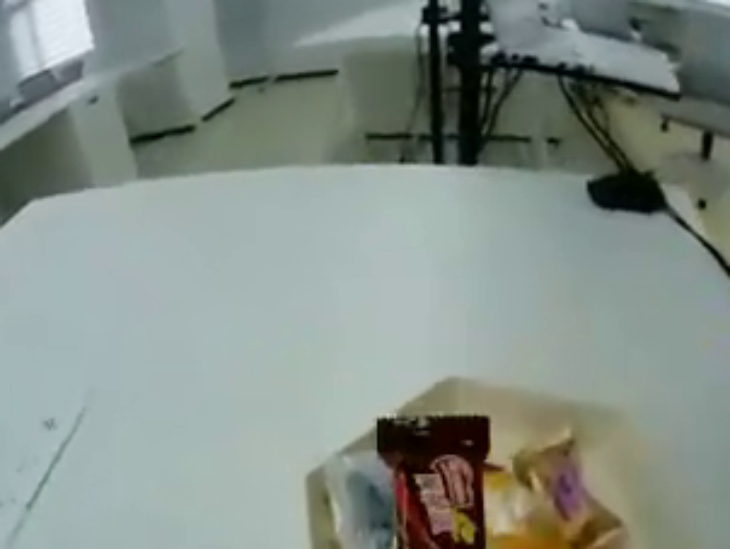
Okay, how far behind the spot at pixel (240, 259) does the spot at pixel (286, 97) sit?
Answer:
373.1 cm
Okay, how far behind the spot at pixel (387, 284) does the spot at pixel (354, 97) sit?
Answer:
202.0 cm
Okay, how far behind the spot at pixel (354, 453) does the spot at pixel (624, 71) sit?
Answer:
31.5 cm
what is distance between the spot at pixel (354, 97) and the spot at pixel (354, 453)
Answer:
242.2 cm
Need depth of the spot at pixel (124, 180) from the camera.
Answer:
292.9 cm
